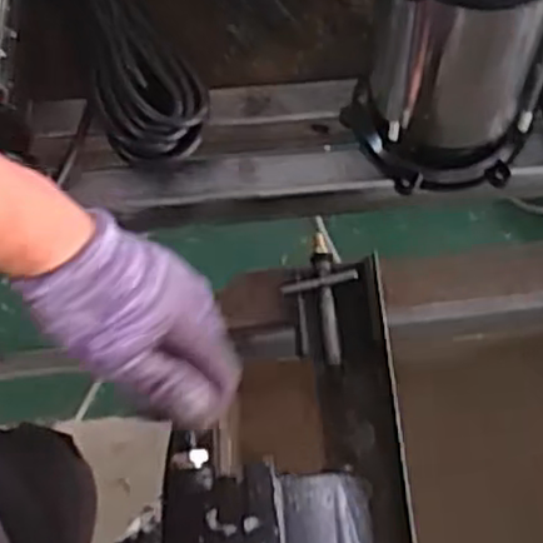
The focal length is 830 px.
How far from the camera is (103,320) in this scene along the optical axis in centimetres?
46.4

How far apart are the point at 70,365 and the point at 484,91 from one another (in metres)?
0.90

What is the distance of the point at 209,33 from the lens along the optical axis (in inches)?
27.39

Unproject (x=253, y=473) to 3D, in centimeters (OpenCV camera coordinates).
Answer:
(-0.8, 10.2, 45.0)

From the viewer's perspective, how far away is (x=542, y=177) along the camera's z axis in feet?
2.13

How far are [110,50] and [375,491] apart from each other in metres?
0.37

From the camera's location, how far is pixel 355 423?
0.58 meters

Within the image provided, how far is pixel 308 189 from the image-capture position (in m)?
0.65

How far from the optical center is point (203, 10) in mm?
712

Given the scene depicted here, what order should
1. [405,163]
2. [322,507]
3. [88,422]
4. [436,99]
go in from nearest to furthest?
1. [322,507]
2. [436,99]
3. [405,163]
4. [88,422]

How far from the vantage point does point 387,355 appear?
57.7cm

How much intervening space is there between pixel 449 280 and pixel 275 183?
6.05 inches

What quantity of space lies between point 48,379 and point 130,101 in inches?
33.74

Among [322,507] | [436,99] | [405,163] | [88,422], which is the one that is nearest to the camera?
[322,507]

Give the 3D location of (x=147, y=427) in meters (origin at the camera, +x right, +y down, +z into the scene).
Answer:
(-0.190, 0.240, 1.399)

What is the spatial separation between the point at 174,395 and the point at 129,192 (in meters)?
0.23

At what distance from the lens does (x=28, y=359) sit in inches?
50.84

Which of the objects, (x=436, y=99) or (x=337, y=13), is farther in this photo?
(x=337, y=13)

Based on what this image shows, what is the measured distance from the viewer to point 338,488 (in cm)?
46.0

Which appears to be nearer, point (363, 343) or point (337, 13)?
point (363, 343)

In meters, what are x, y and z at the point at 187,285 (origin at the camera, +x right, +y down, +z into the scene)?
(-0.048, 0.007, 0.504)

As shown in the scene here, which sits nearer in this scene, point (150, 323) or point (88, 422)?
point (150, 323)

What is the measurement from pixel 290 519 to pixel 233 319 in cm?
19.6
